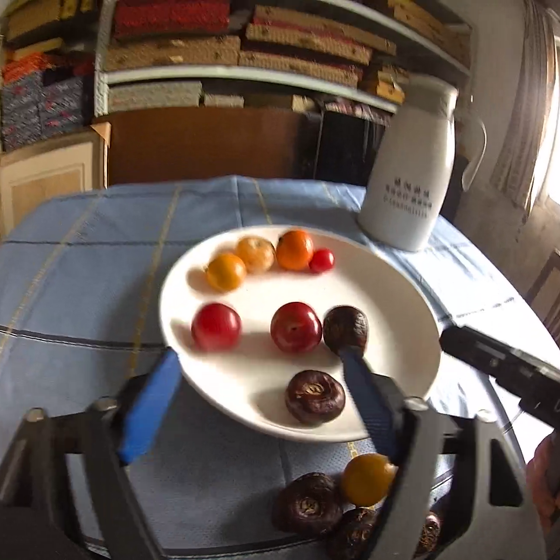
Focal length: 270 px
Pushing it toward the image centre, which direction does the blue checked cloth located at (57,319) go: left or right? right
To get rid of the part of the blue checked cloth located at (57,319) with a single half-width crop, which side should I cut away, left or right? left
